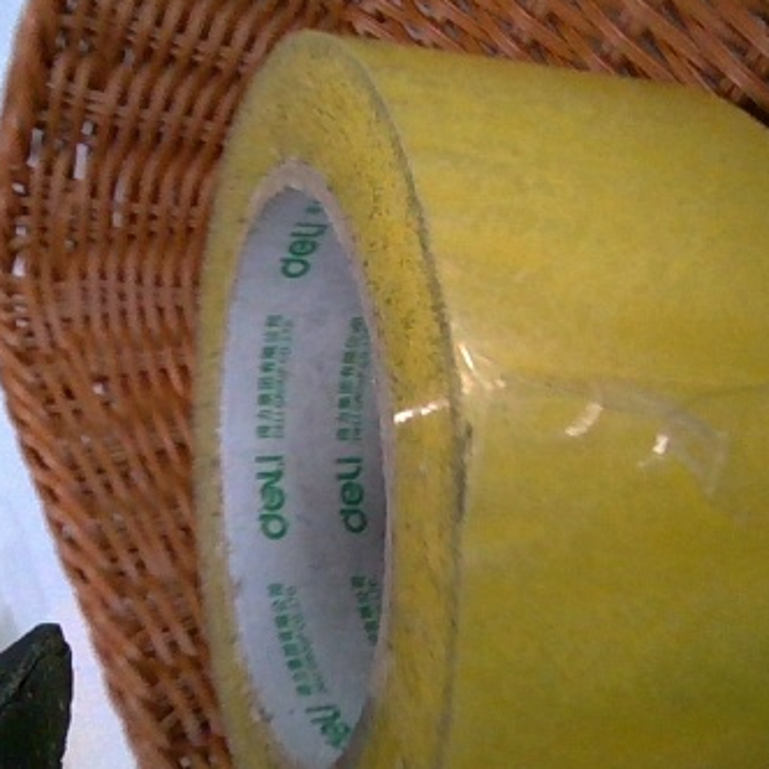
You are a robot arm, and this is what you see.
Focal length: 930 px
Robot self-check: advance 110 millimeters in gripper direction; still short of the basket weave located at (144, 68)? Yes
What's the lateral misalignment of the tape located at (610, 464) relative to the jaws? Probably 10 millimeters right.
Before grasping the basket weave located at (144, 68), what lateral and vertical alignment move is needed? The move is 63 millimeters left and 39 millimeters up.
